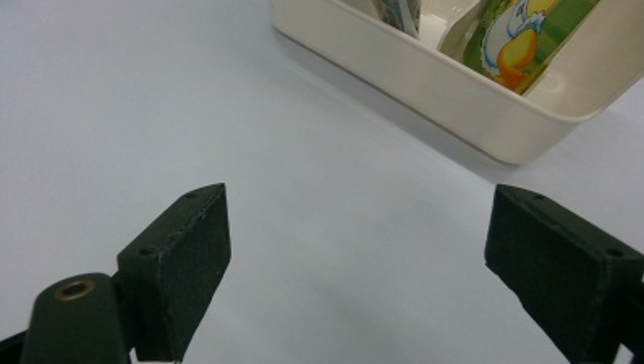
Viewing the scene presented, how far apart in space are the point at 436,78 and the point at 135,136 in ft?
0.554

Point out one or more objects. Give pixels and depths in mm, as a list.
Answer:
- cream tray [437, 84]: 201 mm

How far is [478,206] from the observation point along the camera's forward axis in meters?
0.197

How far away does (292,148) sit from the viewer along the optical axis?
20.1cm

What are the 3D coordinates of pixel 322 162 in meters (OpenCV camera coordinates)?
(0.001, -0.011, 0.198)

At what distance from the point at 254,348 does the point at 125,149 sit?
120mm

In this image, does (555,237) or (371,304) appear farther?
(371,304)

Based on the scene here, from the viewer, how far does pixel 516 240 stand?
0.085m

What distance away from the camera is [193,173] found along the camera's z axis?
18.0cm

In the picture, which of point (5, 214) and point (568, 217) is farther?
point (5, 214)

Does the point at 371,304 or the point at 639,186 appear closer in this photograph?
the point at 371,304

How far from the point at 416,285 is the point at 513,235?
84 millimetres

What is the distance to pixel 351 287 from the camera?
15.8 centimetres

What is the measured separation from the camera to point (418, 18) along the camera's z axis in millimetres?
207

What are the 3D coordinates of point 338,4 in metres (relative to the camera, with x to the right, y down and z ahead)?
(0.010, -0.106, 0.207)

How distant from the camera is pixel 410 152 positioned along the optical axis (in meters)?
0.213

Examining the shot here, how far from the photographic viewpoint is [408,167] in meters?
0.206

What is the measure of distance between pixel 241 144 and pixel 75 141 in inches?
3.29
